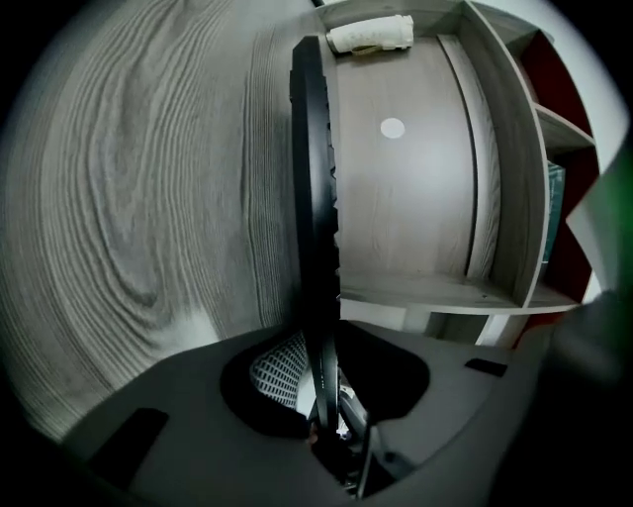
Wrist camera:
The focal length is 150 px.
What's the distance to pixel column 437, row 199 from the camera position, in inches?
It's roughly 9.4 in from the lens.
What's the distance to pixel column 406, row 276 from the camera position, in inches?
It's roughly 11.2 in from the lens.
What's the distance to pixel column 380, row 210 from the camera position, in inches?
It's roughly 11.5 in from the lens.
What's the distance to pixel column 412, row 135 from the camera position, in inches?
It's roughly 8.8 in from the lens.
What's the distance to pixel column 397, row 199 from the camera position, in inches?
It's roughly 10.7 in from the lens.
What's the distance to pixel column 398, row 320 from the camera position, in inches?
It's roughly 13.0 in from the lens.
